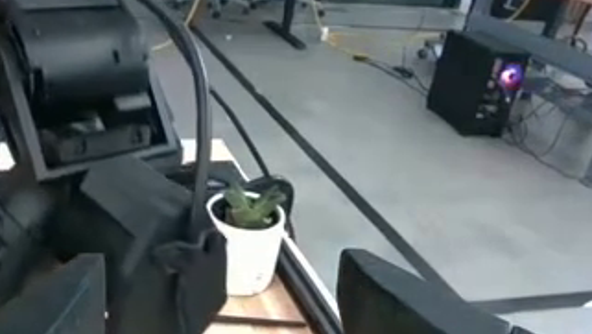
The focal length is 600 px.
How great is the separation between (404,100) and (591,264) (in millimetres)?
1645

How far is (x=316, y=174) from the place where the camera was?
2790mm

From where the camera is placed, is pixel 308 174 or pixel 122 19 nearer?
pixel 122 19

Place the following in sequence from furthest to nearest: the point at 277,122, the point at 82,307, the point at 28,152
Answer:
the point at 277,122, the point at 28,152, the point at 82,307

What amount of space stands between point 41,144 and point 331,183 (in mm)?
2486

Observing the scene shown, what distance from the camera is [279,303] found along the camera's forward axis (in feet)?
1.886

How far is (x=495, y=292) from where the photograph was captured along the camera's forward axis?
223.0 cm

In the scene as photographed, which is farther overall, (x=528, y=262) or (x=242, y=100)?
(x=242, y=100)

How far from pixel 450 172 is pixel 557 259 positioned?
2.293 ft

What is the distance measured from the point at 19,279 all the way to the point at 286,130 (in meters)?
2.895

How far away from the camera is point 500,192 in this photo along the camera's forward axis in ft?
9.772

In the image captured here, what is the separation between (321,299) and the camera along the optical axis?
566 mm

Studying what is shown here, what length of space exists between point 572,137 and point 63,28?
366.0 cm

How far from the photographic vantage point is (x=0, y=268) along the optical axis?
0.265 meters

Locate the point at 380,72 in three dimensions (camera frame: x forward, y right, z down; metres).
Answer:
(4.339, 0.556, -0.648)

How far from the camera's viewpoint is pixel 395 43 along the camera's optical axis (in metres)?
5.014

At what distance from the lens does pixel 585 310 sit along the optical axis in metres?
2.224

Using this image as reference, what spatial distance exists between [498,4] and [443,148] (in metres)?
1.072

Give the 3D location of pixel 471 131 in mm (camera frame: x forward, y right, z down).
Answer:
(3537, 932, -191)

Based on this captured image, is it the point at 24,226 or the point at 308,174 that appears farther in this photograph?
the point at 308,174

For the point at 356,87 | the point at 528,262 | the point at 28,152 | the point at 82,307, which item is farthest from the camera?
the point at 356,87

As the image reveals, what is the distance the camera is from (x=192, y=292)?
0.254m

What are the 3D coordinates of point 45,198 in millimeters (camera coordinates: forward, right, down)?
(271, -120, 15)
